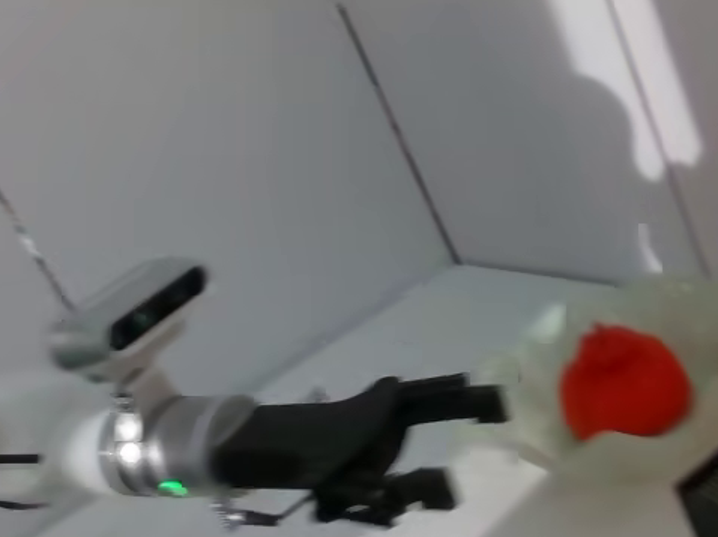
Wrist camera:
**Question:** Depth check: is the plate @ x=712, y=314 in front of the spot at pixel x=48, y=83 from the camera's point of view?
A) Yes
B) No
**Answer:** A)

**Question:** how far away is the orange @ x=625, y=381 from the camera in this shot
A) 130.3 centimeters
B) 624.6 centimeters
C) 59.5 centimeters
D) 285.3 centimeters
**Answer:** C)

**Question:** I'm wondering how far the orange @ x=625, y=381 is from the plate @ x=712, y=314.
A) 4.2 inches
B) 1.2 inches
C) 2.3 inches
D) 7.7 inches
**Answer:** A)

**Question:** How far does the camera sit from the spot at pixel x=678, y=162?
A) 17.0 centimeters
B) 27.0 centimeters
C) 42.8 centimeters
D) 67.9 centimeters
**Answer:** D)

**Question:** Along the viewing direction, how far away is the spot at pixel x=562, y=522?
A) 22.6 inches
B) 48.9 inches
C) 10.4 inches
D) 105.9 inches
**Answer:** A)

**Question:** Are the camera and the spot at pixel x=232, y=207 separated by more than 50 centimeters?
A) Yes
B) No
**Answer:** A)

